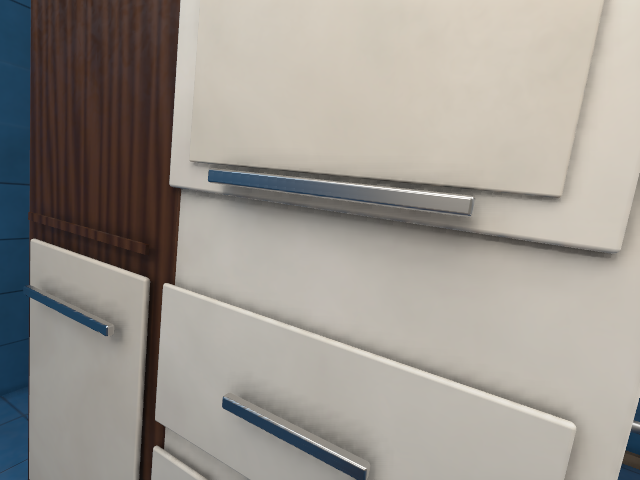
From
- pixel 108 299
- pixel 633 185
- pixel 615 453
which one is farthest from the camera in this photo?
pixel 108 299

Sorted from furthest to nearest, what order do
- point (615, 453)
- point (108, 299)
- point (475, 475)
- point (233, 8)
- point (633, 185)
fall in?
point (108, 299), point (233, 8), point (475, 475), point (615, 453), point (633, 185)

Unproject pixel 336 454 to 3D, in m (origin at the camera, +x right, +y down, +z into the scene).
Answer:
(0.023, 0.297, 0.483)

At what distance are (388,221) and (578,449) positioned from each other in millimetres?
338

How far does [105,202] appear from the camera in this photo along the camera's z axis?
0.783 metres

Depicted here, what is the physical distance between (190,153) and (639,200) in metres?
0.624

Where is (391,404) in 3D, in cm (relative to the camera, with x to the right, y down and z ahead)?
(9.8, 22.5, 47.6)

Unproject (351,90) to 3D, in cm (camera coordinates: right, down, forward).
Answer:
(4.2, -20.0, 46.6)

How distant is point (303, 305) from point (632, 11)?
50.9cm

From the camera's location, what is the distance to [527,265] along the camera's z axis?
15.89 inches

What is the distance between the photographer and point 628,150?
342mm

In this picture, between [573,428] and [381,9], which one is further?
[381,9]

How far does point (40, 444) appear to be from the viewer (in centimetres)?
96.8

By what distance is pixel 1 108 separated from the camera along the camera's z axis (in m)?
1.290

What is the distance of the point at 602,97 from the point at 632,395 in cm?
31.0

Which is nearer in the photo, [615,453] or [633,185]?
[633,185]

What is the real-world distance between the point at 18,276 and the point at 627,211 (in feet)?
6.196

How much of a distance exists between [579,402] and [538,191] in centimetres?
24.0

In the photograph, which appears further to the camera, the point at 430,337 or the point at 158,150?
the point at 158,150

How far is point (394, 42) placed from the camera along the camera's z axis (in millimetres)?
435

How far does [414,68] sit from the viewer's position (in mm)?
425

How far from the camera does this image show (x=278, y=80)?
52.0cm

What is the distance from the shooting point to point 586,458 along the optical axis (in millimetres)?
388
